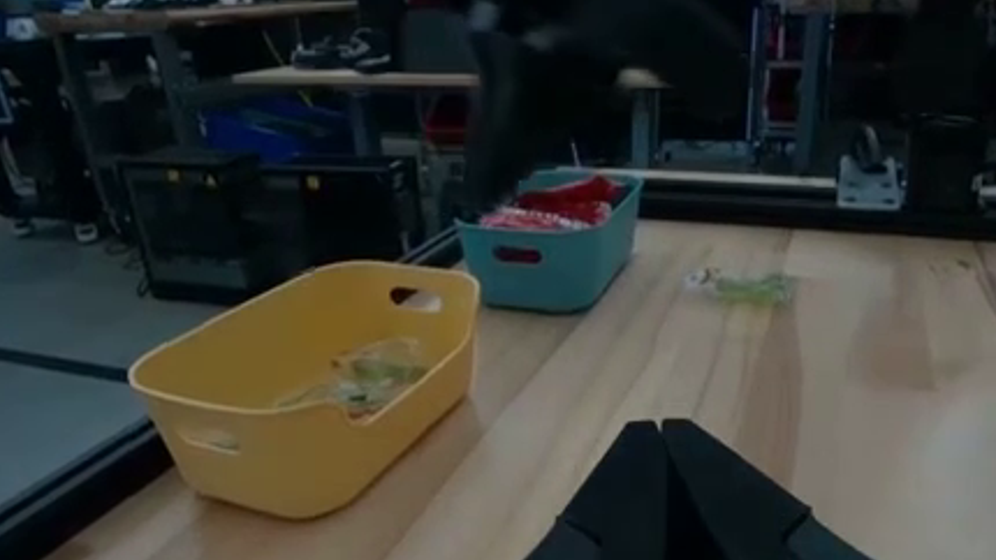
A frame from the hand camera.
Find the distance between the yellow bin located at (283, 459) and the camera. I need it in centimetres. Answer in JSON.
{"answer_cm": 29.0}
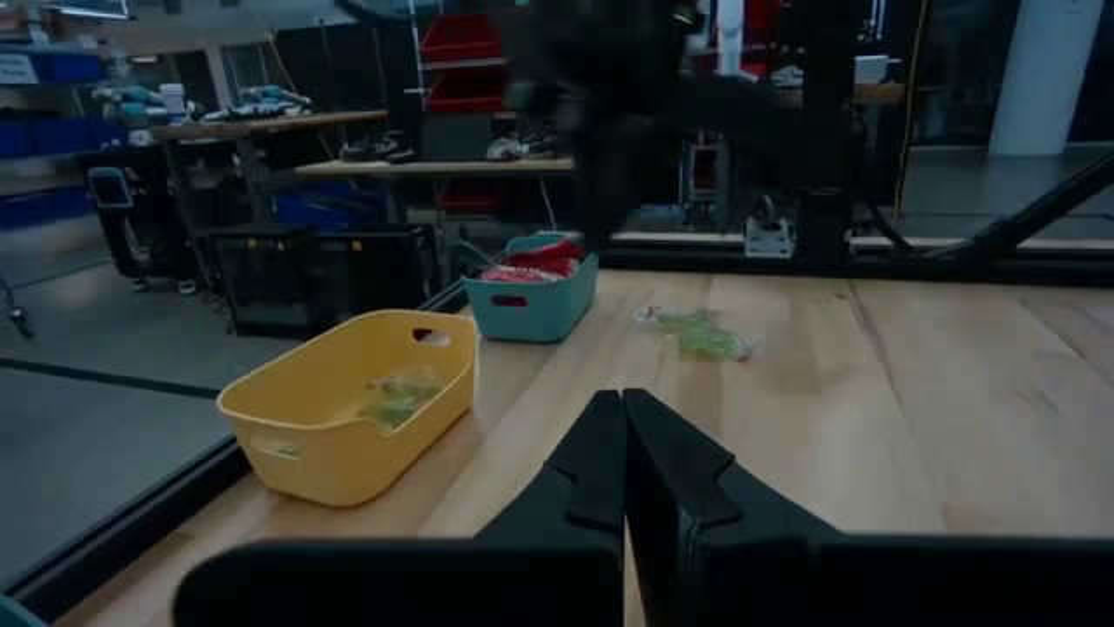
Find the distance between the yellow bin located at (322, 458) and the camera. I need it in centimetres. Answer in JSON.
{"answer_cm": 29.0}
